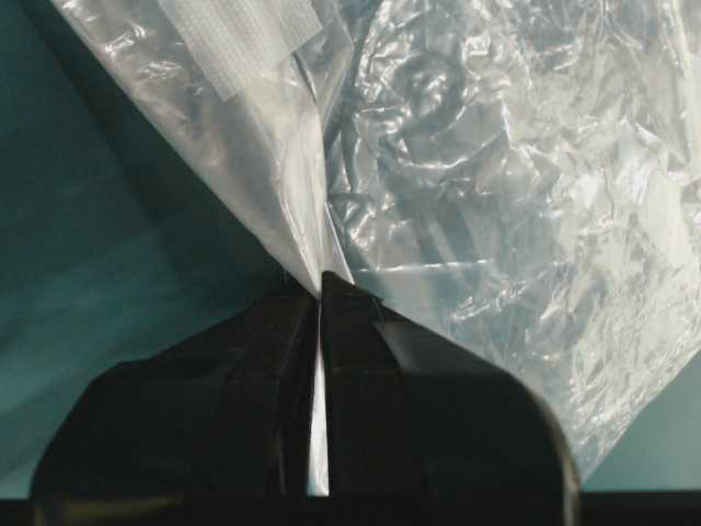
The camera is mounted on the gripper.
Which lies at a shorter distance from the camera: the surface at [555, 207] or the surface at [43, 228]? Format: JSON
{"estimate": "surface at [43, 228]"}

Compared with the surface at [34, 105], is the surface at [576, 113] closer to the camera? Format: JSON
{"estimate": false}

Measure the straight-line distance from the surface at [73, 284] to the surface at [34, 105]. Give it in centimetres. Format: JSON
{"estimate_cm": 2.8}

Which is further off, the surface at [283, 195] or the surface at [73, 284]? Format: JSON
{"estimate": "surface at [283, 195]"}

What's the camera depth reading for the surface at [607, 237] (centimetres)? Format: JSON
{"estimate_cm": 18.9}

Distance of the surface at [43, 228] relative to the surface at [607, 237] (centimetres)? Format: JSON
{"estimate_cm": 14.4}

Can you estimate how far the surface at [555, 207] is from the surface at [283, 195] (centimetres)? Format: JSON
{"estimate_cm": 7.7}

